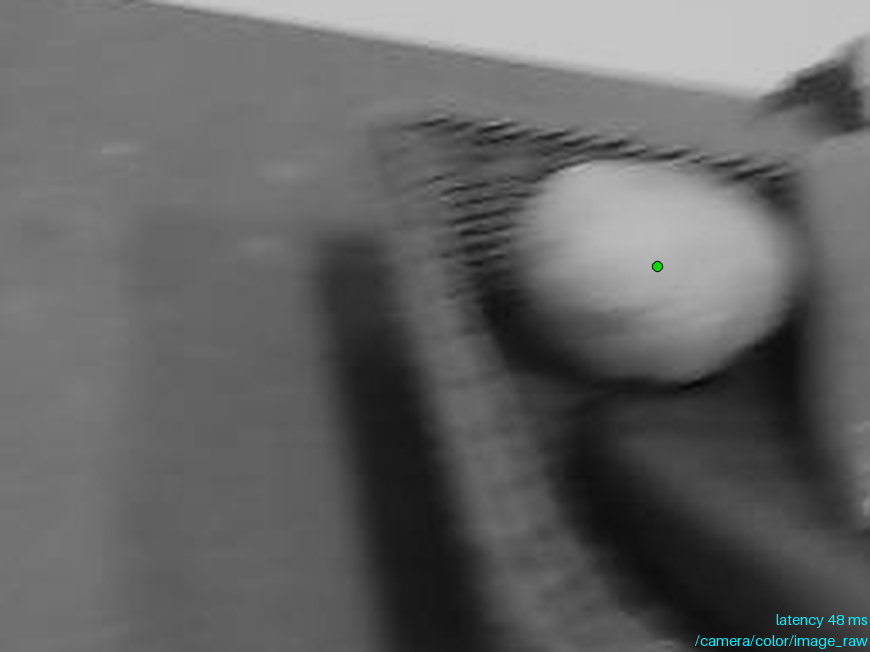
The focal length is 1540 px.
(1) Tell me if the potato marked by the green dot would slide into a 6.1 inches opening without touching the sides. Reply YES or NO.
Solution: YES
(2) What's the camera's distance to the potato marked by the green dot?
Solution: The depth is 16.4 inches.
